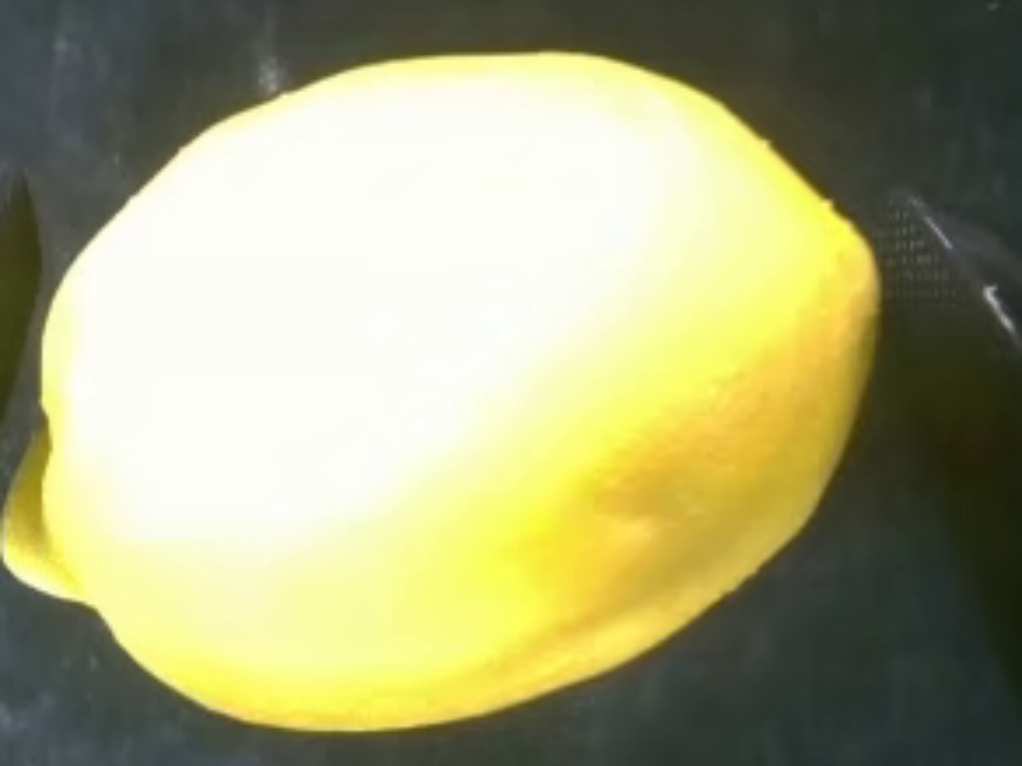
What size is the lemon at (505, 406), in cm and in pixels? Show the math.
Actual size ≈ 7.3 cm
Edge pixels: (52, 308), (829, 476)
Size in the image = √((829 - 52)² + (476 - 308)²) = 795 px
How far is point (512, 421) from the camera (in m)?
0.091
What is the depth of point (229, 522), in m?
0.094
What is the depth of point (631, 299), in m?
0.094
